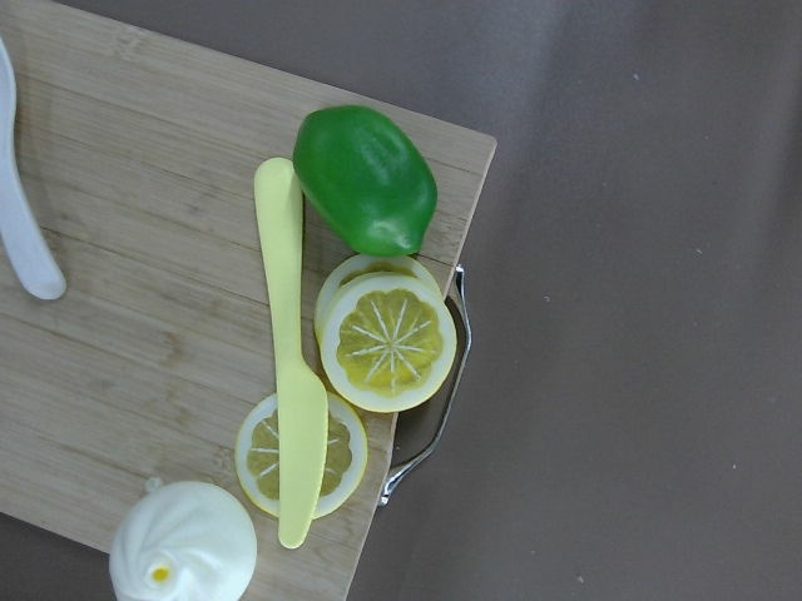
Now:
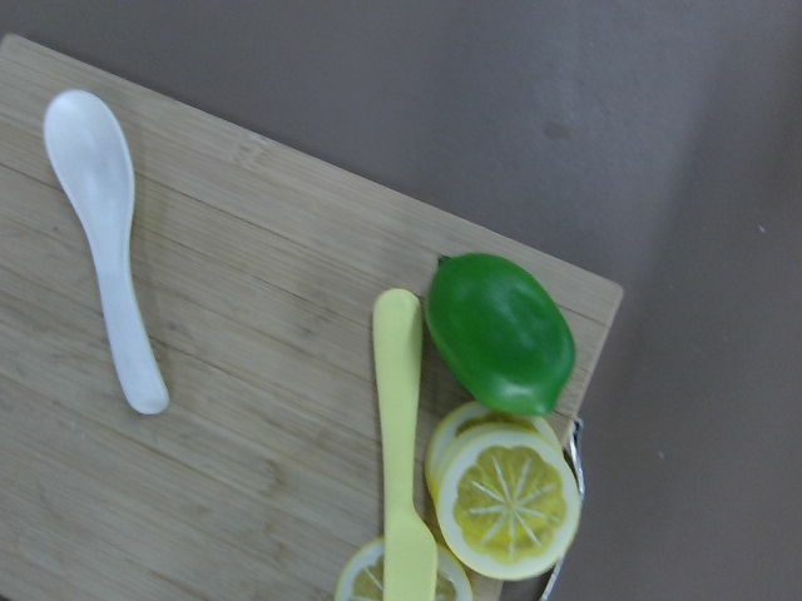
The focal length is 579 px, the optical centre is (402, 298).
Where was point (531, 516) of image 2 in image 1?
[411, 352]
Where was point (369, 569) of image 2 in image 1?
[266, 421]
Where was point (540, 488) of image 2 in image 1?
[418, 326]
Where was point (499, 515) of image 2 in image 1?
[381, 354]
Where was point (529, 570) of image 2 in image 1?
[411, 401]
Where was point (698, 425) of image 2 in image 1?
[579, 267]
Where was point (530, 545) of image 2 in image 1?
[411, 378]
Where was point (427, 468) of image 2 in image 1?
[315, 324]
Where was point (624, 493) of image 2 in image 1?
[512, 337]
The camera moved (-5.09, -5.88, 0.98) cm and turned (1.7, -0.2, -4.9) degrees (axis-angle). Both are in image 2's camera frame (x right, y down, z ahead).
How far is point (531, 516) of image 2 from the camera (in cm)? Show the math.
Same point in image 1: (411, 352)
Lens distortion: small
With the camera's turn undone = (411, 352) rotated by (-1.7, 0.2, 4.9) degrees = (408, 370)
Parallax in y = 370 - 516 = -146 px
Pixels from centre = 370 - 298 = 72 px
Depth = (focal length * move down - pixels from centre * move ahead) / parallax = (579 * (-5.88) - 72 * 0.98) / (-146) = (-3404.52 - 70.56) / (-146) = -3475.08 / (-146) = 23.8 cm
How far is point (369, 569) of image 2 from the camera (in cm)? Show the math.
Same point in image 1: (266, 421)
Lens distortion: small
With the camera's turn undone = (266, 421) rotated by (-1.7, 0.2, 4.9) degrees = (256, 427)
Parallax in y = 427 - 569 = -142 px
Pixels from centre = 427 - 298 = 129 px
Depth = (focal length * move down - pixels from centre * move ahead) / parallax = (579 * (-5.88) - 129 * 0.98) / (-142) = (-3404.52 - 126.42) / (-142) = -3530.94 / (-142) = 24.9 cm
